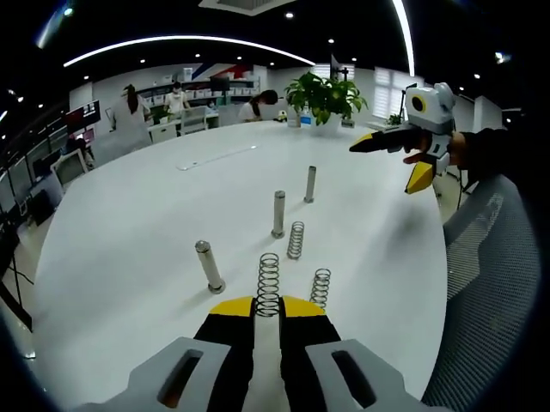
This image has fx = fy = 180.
Weighing pixel column 137, row 272 against pixel column 235, row 125 for camera distance, the nearer is pixel column 137, row 272.
The camera is separated from the spring @ column 268, row 283 by 16.6 centimeters.
The actual distance between the spring @ column 268, row 283 and pixel column 234, row 73 is close to 697.5 centimeters.
The vector from pixel column 235, row 125 to pixel column 187, row 276 has a length of 116.1 centimeters.
Between pixel column 344, row 246 and pixel column 187, row 276, the one that comes first in depth is pixel column 187, row 276.
